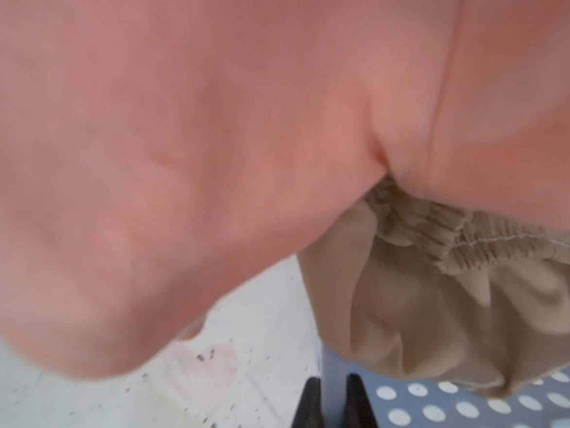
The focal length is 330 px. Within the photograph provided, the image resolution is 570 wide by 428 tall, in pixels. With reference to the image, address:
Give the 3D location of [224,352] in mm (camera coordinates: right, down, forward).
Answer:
(-27, 61, 161)

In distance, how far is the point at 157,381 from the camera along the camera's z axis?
161mm

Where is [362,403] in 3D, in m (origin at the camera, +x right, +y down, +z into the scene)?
(0.018, 0.042, 0.075)

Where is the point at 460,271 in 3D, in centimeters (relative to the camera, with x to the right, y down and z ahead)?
(6.4, 2.0, 11.2)

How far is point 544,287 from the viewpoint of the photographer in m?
0.114

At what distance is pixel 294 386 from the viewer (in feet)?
0.532

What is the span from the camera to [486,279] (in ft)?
0.386

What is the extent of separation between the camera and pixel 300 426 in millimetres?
72

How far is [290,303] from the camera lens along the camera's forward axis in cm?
16.0

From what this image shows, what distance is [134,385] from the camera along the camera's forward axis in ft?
0.527

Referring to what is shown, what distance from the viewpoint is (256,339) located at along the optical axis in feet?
0.528

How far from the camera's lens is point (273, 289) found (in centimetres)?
16.0
